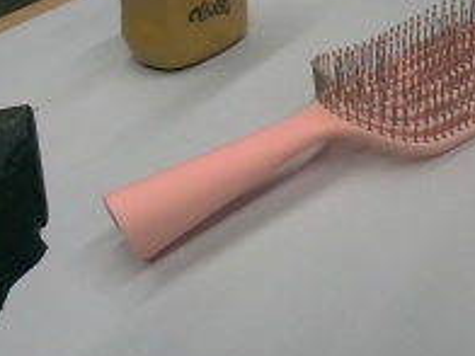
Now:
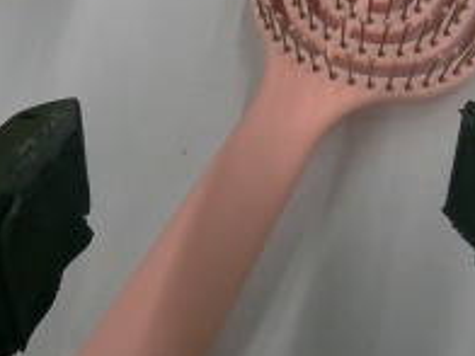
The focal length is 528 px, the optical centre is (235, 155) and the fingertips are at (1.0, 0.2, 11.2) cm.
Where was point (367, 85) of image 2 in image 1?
[366, 128]
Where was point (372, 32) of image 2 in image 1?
[369, 113]
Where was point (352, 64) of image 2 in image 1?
[358, 118]
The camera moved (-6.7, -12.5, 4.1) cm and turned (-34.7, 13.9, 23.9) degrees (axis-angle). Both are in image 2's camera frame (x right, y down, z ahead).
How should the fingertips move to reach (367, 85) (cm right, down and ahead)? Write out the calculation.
Same point in image 1: (366, 128)
Lens distortion: small
Without the rotation = (366, 128) rotated by (34.7, -13.9, -23.9) degrees = (145, -277)
Shift in y = -277 - 85 = -362 px
Pixels from centre = -277 - 155 = -432 px
Depth = (focal length * move down - pixels from centre * move ahead) / shift = (528 * (-12.5) - (-432) * 4.1) / (-362) = (-6600 - (-1771.2)) / (-362) = -4828.8 / (-362) = 13.3 cm
Right of the camera = (x - centre x) * depth / focal length = (367 - 235) * 13.3 / 528 = 3.3 cm
Down from the camera = (y - centre y) * depth / focal length = (85 - 155) * 13.3 / 528 = -1.8 cm
From the fingertips = (right, down, depth) - fingertips = (3.3, -1.8, 13.3) - (1.0, 0.2, 11.2) = (2.3, -2.0, 2.1) cm
If I closed now, would that point be between the fingertips? no
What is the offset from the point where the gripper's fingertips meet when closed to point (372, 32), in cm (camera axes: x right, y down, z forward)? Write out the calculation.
Same point in image 1: (369, 113)
Lens distortion: small
Without the rotation = (369, 113) rotated by (34.7, -13.9, -23.9) degrees = (141, -302)
Shift in y = -302 - 32 = -334 px
Pixels from centre = -302 - 155 = -457 px
Depth = (focal length * move down - pixels from centre * move ahead) / shift = (528 * (-12.5) - (-457) * 4.1) / (-334) = (-6600 - (-1873.7)) / (-334) = -4726.3 / (-334) = 14.2 cm
Right of the camera = (x - centre x) * depth / focal length = (372 - 235) * 14.2 / 528 = 3.7 cm
Down from the camera = (y - centre y) * depth / focal length = (32 - 155) * 14.2 / 528 = -3.3 cm
From the fingertips = (right, down, depth) - fingertips = (3.7, -3.3, 14.2) - (1.0, 0.2, 11.2) = (2.7, -3.5, 3.0) cm
If I closed now, would that point be between the fingertips? no
